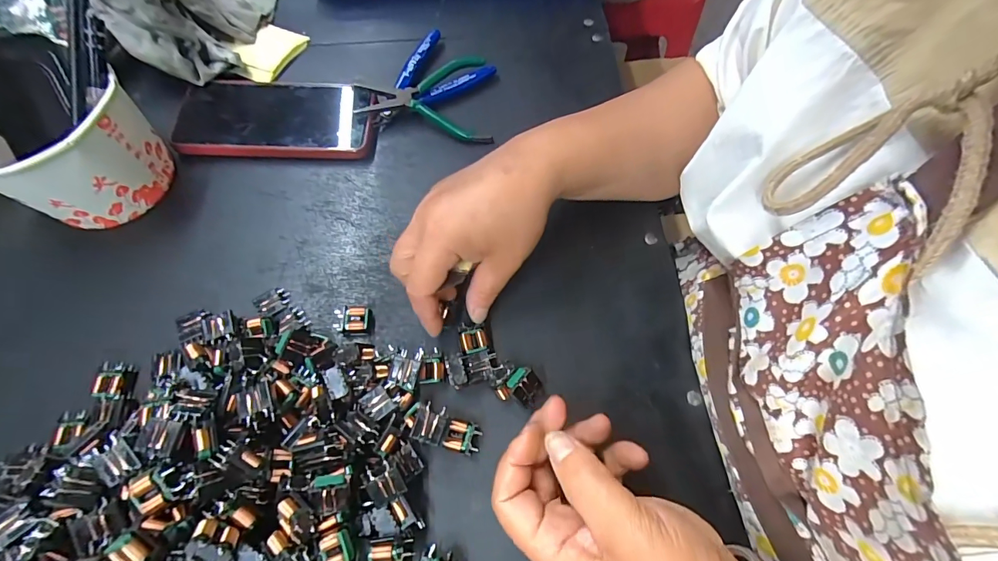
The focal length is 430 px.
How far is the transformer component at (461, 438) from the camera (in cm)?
27.1
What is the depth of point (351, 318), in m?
0.298
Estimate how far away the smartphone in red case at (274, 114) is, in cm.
37.6
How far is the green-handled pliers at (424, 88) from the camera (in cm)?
38.2
